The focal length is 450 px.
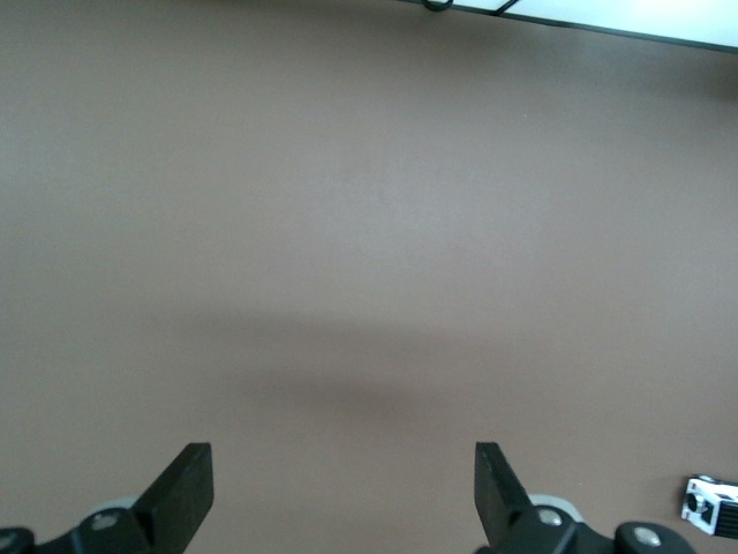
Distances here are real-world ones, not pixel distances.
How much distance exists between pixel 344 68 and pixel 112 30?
0.269m

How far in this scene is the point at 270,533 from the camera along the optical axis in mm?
541

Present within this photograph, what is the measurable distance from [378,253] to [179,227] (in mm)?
235

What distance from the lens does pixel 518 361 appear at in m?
0.531

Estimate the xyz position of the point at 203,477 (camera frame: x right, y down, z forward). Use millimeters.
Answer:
(-55, 63, 143)

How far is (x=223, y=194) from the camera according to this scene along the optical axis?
20.38 inches

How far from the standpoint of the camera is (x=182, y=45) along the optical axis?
0.508 m

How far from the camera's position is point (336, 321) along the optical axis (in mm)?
527

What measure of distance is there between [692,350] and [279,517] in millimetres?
537

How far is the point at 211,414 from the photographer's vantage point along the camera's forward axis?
533 millimetres

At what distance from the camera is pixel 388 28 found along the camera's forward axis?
1.670 feet

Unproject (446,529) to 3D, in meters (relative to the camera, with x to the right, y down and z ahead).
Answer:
(0.091, 0.302, 0.542)

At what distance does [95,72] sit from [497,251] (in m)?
0.509

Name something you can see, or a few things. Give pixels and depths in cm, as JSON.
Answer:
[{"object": "white jeep toy", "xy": [712, 506], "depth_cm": 52.4}]

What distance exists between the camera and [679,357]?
1.743 ft
